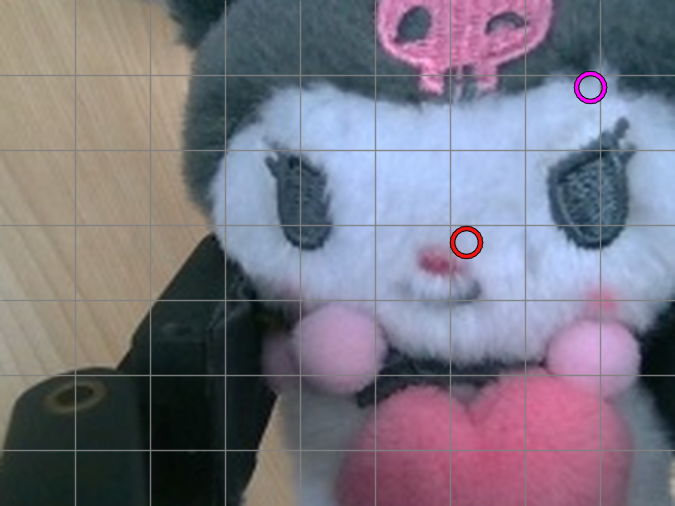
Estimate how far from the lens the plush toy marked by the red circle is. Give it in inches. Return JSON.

{"value_in": 2.8}

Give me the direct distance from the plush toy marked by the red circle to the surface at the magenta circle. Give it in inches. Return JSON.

{"value_in": 0.8}

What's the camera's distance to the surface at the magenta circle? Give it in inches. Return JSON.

{"value_in": 2.6}

